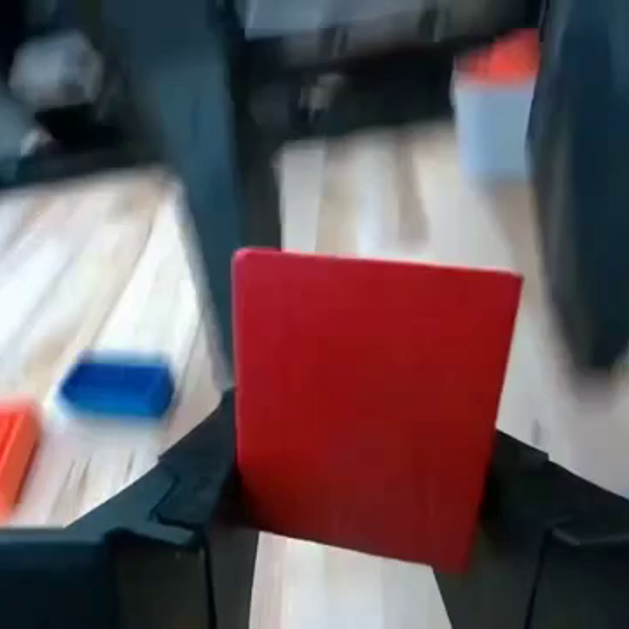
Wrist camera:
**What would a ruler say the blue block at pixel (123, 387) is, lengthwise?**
About 3 inches, I think.

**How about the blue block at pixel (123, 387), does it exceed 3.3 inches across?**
Nope.

